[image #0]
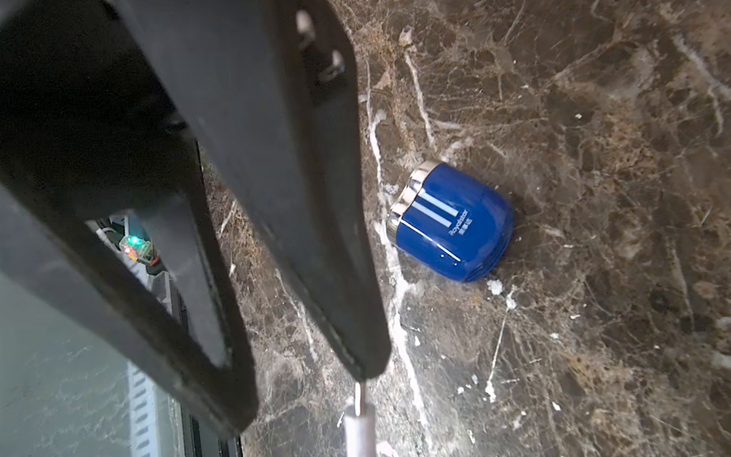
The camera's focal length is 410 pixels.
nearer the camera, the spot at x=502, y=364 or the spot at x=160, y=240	spot at x=160, y=240
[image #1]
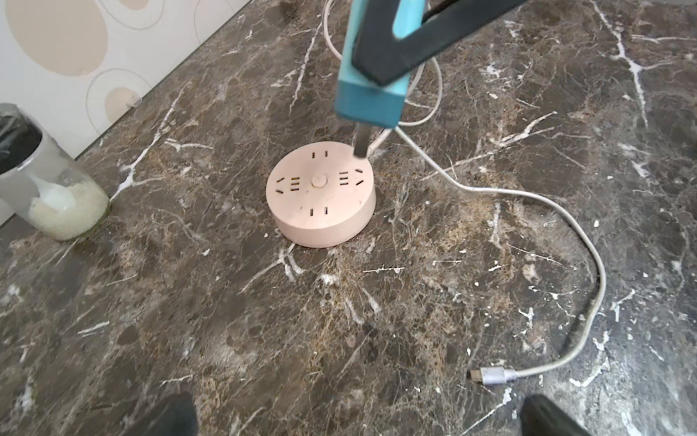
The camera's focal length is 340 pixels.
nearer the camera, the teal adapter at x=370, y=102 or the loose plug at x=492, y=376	teal adapter
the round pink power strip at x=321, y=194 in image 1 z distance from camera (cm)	30.0
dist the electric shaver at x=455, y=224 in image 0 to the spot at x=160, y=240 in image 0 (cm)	15.9
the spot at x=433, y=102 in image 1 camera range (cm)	39.7
